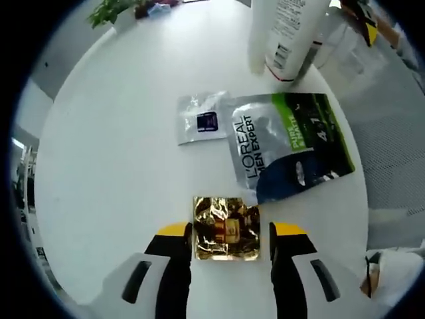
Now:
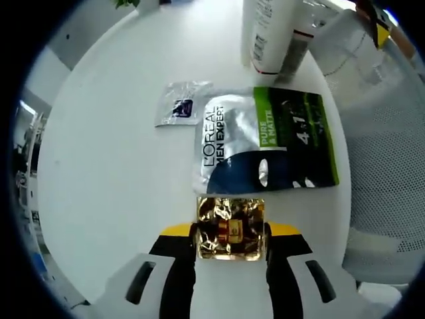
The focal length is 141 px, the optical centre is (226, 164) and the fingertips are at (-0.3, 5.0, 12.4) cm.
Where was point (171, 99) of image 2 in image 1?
[191, 113]
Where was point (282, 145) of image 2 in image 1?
[309, 146]
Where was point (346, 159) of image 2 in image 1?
[355, 147]
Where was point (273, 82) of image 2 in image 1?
[288, 88]
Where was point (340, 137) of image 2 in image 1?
[347, 129]
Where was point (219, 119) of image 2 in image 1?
[250, 129]
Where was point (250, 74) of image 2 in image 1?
[262, 81]
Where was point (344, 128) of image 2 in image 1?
[347, 119]
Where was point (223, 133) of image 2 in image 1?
[257, 143]
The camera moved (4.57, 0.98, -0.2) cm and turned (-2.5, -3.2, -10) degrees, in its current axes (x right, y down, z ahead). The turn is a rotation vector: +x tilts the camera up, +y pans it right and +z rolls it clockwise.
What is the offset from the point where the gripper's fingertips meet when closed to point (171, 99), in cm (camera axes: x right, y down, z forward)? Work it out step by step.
Match in image 1: (191, 113)
Lens distortion: too large to triangulate
Depth by eye: about 14.9 cm
Right of the camera: about -6.6 cm
Down from the camera: about -7.8 cm
From the fingertips = (right, down, depth) - fingertips = (-6.6, -7.8, 14.9) - (-0.3, 5.0, 12.4) = (-6.3, -12.8, 2.5) cm
Would closing now pinch that exact spot? no
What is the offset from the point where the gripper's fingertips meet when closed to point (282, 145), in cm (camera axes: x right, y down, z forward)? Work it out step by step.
Match in image 1: (309, 146)
Lens distortion: too large to triangulate
Depth by eye: about 13.1 cm
Right of the camera: about 5.6 cm
Down from the camera: about -1.8 cm
From the fingertips = (right, down, depth) - fingertips = (5.6, -1.8, 13.1) - (-0.3, 5.0, 12.4) = (5.9, -6.8, 0.7) cm
Would closing now pinch that exact spot? no
